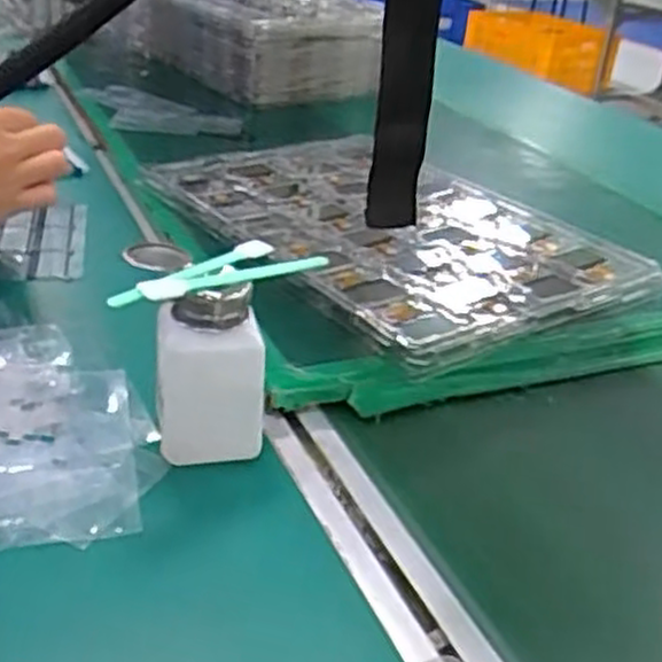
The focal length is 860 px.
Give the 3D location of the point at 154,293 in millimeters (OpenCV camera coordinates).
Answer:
(-82, -18, 393)

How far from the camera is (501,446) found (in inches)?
20.20

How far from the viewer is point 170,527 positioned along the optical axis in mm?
414

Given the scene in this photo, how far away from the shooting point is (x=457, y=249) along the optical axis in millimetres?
666

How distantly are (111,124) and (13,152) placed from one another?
15.85 inches

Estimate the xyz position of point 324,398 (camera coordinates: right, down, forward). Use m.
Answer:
(-0.005, 0.040, 0.513)

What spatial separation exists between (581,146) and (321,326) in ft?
2.866

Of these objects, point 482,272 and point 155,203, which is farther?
point 155,203

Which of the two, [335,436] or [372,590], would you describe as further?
[335,436]

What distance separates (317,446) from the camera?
487 mm

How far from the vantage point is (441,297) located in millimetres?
598

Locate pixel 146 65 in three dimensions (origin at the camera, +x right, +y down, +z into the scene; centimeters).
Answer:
(-25.1, -36.0, 113.5)

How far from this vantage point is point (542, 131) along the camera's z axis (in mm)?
1294

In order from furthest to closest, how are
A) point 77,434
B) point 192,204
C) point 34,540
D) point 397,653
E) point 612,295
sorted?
point 192,204 > point 612,295 > point 77,434 > point 34,540 > point 397,653

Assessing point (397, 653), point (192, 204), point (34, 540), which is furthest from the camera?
point (192, 204)

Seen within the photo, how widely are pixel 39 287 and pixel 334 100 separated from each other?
22.03 inches

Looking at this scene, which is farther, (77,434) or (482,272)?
(482,272)

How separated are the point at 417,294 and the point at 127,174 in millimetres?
322

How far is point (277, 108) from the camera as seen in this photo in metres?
1.008

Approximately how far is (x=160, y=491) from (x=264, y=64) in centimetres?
68.2

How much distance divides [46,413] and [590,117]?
1.063 meters

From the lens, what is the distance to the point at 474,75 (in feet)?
4.420

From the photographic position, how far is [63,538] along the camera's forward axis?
1.327 feet
